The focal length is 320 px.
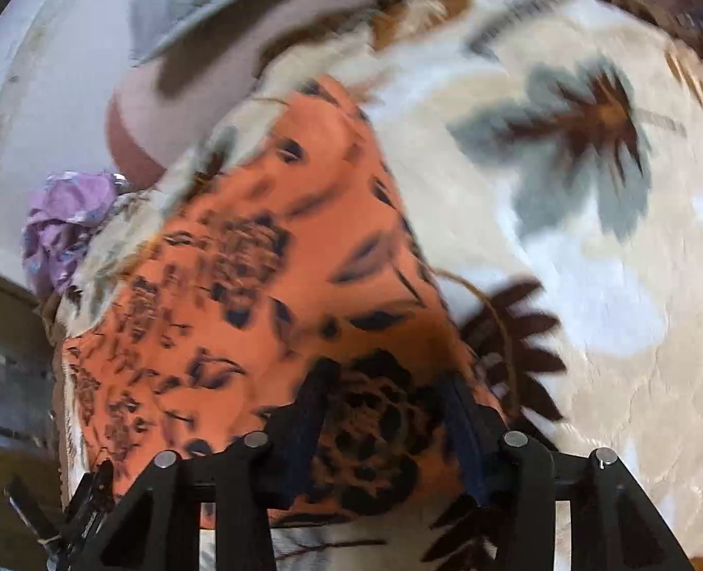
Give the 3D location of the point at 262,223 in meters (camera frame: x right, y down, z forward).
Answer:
(-0.056, -0.039, 0.191)

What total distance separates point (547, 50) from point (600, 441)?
254 mm

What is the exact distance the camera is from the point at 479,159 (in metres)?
0.152

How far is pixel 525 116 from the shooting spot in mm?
145

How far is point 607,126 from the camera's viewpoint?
118 mm

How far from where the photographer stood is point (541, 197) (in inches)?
5.11

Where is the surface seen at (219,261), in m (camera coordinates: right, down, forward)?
(-0.091, -0.017, 0.203)

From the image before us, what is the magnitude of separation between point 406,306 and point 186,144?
0.430 meters

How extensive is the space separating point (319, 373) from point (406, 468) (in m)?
0.051

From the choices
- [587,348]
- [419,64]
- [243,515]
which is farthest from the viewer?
[419,64]

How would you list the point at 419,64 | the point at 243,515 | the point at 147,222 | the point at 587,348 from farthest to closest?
the point at 147,222, the point at 419,64, the point at 587,348, the point at 243,515

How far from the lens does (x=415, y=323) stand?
0.409ft

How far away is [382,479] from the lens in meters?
0.109

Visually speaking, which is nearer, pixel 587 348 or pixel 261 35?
pixel 587 348

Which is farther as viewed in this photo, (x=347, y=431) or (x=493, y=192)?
(x=493, y=192)

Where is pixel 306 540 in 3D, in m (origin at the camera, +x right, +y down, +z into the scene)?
(-0.026, 0.124, 0.117)

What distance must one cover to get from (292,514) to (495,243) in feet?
0.535

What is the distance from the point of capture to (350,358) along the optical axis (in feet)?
0.429

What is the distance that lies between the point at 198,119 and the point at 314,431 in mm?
439

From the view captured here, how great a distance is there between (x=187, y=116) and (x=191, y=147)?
0.048m

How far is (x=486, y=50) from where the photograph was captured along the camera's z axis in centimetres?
18.2

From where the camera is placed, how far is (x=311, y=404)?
0.097 m

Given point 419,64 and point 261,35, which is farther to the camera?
point 261,35
